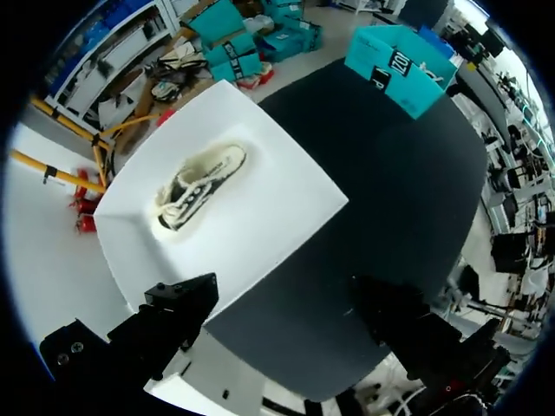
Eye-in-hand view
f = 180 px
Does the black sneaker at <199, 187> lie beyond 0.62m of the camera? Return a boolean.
False
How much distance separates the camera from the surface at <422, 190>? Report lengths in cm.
The z-distance from the camera to the surface at <422, 190> is 36.6cm.
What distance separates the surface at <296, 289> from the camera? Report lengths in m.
The surface at <296, 289> sits 0.338m from the camera.
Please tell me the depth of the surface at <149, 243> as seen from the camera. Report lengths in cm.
From where the picture was taken, the surface at <149, 243> is about 34.5cm away.
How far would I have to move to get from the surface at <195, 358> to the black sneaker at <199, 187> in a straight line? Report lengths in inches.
The straight-line distance between the surface at <195, 358> and the black sneaker at <199, 187> is 52.2in.
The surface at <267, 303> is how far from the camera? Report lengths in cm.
From where the picture was taken, the surface at <267, 303> is about 33.4cm away.
